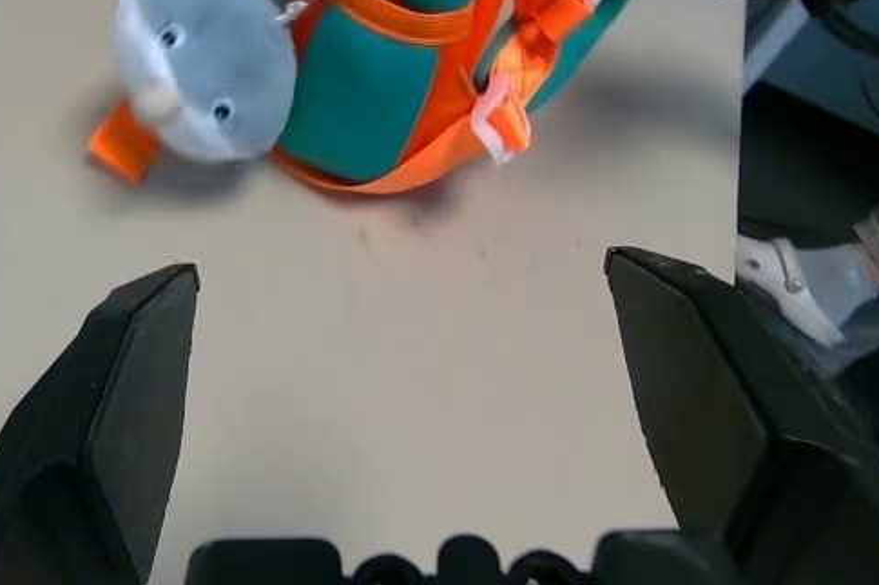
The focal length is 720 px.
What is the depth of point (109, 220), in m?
0.297
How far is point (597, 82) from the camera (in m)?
0.484
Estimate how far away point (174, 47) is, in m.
0.264
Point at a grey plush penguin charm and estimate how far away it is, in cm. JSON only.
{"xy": [198, 60], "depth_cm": 26.9}
